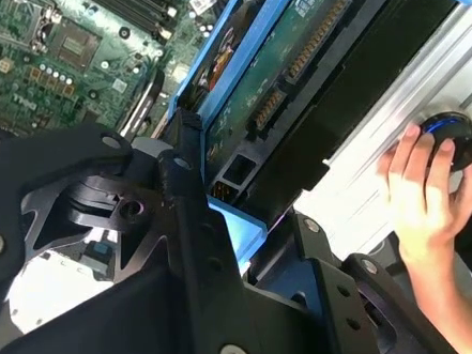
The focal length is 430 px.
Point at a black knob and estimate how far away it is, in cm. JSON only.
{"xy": [465, 149], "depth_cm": 43.2}
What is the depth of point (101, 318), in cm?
6.8
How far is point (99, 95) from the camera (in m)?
0.451
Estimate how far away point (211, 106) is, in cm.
15.8
